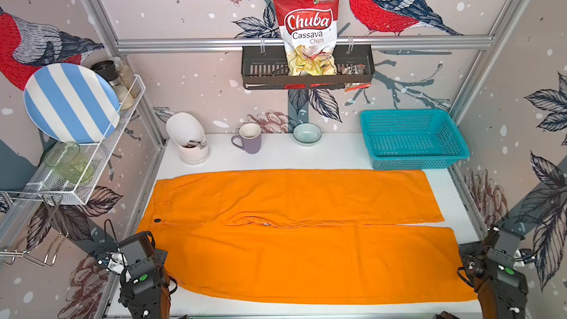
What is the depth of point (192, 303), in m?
0.827
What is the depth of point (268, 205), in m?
1.032
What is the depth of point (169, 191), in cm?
105.4
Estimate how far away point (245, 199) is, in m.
1.034
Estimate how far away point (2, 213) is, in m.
0.604
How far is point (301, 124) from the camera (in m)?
1.221
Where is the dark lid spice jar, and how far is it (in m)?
(107, 68), 0.805 m
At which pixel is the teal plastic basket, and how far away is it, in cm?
(406, 138), 123.6 cm
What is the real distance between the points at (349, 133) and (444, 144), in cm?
36.9
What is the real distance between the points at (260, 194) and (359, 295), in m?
0.449
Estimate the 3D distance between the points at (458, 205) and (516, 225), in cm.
17.7
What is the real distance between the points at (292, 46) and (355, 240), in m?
0.615
